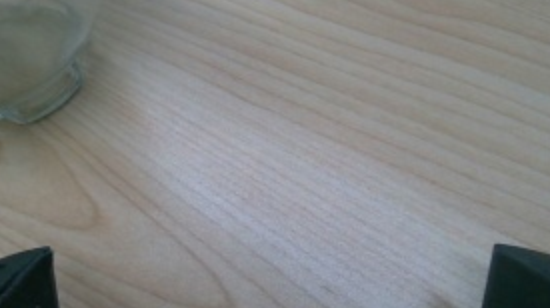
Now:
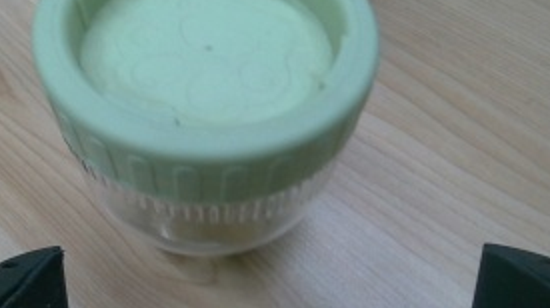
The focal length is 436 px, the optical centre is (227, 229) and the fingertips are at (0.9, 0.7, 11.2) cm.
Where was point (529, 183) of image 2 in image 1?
[385, 17]
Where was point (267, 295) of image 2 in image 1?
[60, 164]
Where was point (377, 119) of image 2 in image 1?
out of view
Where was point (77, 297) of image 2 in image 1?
out of view
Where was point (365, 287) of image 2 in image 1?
[183, 141]
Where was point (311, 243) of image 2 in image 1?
[114, 101]
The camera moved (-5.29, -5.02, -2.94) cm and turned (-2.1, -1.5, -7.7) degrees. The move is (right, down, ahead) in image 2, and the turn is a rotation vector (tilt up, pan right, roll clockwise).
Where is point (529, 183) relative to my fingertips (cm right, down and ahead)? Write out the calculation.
Match in image 1: (385, 17)
Lens distortion: small
Without the rotation = (385, 17) rotated by (2.1, 1.5, 7.7) degrees = (430, 19)
Shift in y = 19 − 183 = -164 px
Pixels from centre = 19 − 229 = -210 px
Depth = (focal length × move down − pixels from centre × move ahead) ÷ shift = (436 × (-5.02) − (-210) × (-2.94)) ÷ (-164) = (-2188.72 − 617.4) ÷ (-164) = -2806.12 ÷ (-164) = 17.1 cm
Right of the camera ≈ 12.0 cm
Down from the camera ≈ -1.8 cm
Offset = (right, down, depth) − fingertips = (12.0, -1.8, 17.1) − (0.9, 0.7, 11.2) = (11.1, -2.5, 5.9) cm
If I closed now, would that point be between the fingertips? no
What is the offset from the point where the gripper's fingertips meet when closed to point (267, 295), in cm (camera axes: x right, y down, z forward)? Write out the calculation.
Match in image 1: (60, 164)
Lens distortion: small
Without the rotation = (60, 164) rotated by (2.1, 1.5, 7.7) degrees = (83, 127)
Shift in x = 83 − 267 = -184 px
Pixels from centre = 83 − 227 = -144 px
Depth = (focal length × move right − pixels from centre × move ahead) ÷ shift = (436 × (-5.29) − (-144) × (-2.94)) ÷ (-184) = (-2306.44 − 423.36) ÷ (-184) = -2729.8 ÷ (-184) = 14.8 cm
Right of the camera = (x − centre x) × depth ÷ focal length = (267 − 227) × 14.8 ÷ 436 = 1.4 cm
Down from the camera = (y − centre y) × depth ÷ focal length = (295 − 229) × 14.8 ÷ 436 = 2.2 cm
Offset = (right, down, depth) − fingertips = (1.4, 2.2, 14.8) − (0.9, 0.7, 11.2) = (0.5, 1.5, 3.6) cm
If I closed now, would that point be between the fingertips? no
